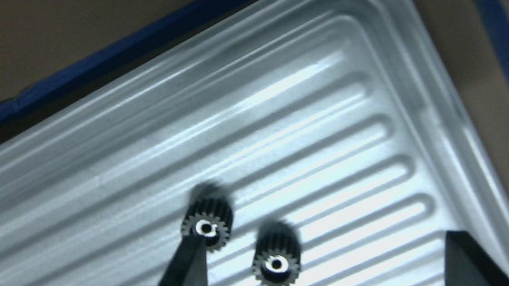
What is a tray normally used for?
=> It is used to hold or carry things.
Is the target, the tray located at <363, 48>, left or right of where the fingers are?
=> right
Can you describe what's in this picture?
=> Two small black toothed pieces sit on a silvery-grey ribbed tray, with the dark tips of a gripper at the bottom edge.
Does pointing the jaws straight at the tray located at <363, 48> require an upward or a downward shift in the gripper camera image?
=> up
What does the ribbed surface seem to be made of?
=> Silvery metal, or plastic that looks like it
